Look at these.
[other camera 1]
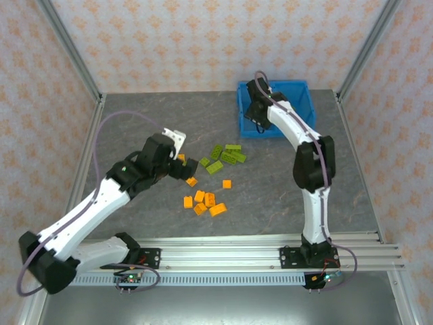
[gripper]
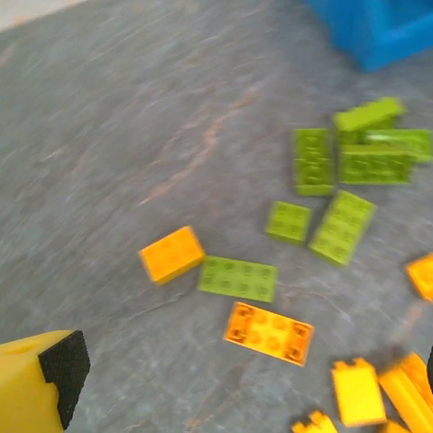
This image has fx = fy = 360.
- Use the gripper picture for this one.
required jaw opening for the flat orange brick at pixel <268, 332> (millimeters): 31
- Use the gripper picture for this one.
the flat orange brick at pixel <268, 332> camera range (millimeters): 282
